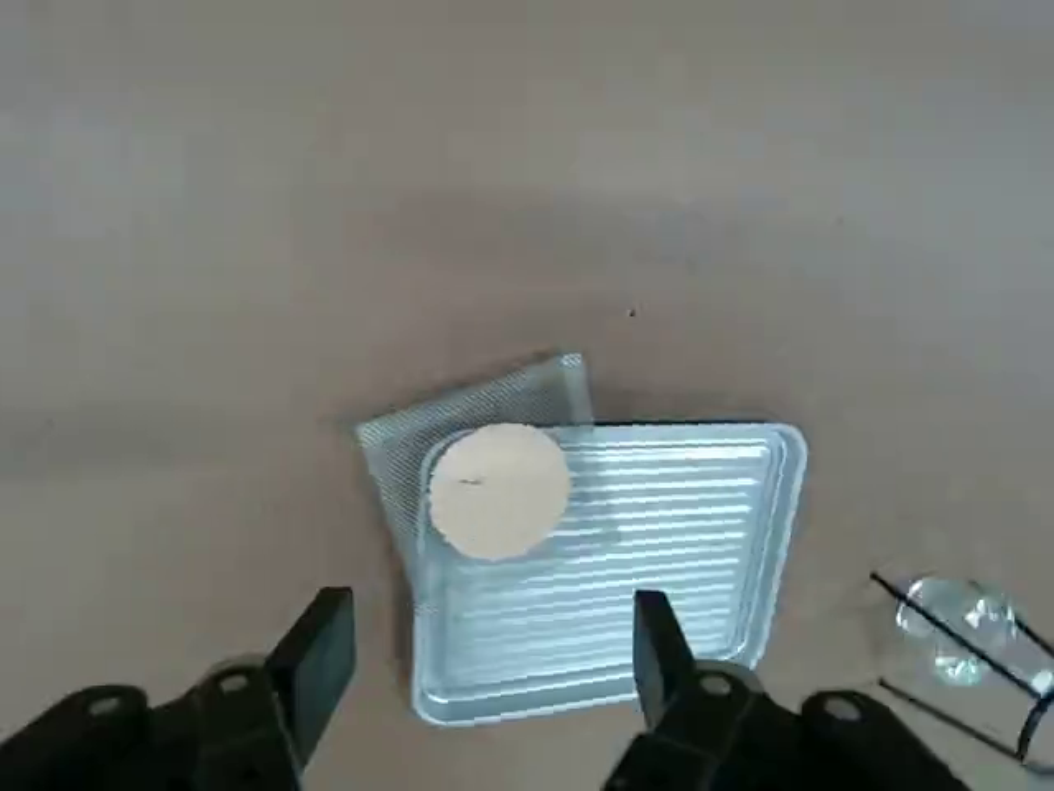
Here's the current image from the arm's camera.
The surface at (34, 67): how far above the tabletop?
Approx. 0.000 m.

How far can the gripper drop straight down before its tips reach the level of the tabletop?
Approx. 0.207 m.

